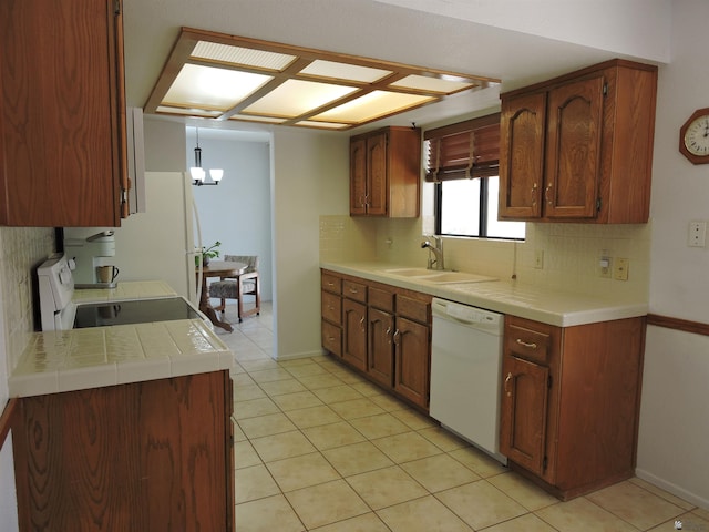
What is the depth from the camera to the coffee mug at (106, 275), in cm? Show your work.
Opposite edges: (95, 271), (119, 271)
Real span across the line of sight ≈ 15.1 cm
Apparent span = 119 - 95 = 24 px
Focal length ≈ 510 px
Depth = focal length * real span / apparent span = 510 * 15.1 / 24 = 320.9 cm
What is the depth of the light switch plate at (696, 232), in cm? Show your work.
Opposite edges: (697, 220), (697, 247)
Real span across the line of sight ≈ 12.4 cm
Apparent span = 247 - 220 = 27 px
Depth = focal length * real span / apparent span = 510 * 12.4 / 27 = 234.2 cm
